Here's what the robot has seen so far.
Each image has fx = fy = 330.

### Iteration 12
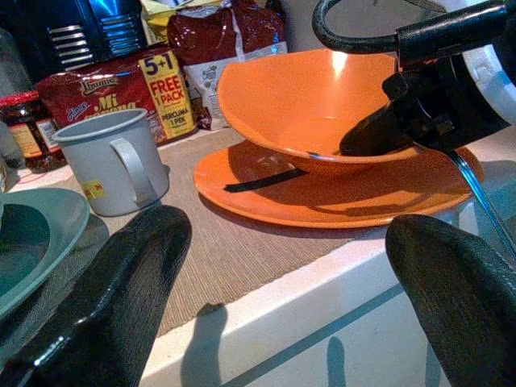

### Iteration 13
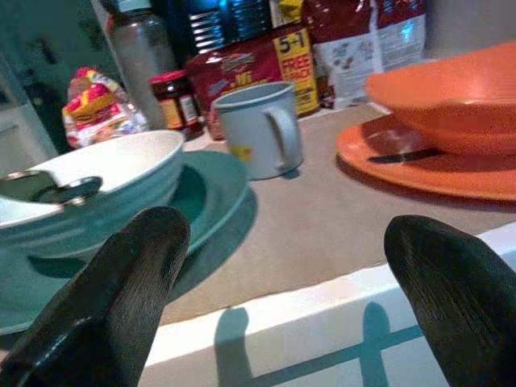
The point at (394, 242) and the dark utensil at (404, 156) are 20.9 cm apart.
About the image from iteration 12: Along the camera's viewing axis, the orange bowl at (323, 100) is 33.2 cm out.
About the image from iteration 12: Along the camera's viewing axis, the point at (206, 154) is 40.9 cm out.
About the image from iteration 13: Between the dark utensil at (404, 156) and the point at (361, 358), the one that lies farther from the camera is the dark utensil at (404, 156).
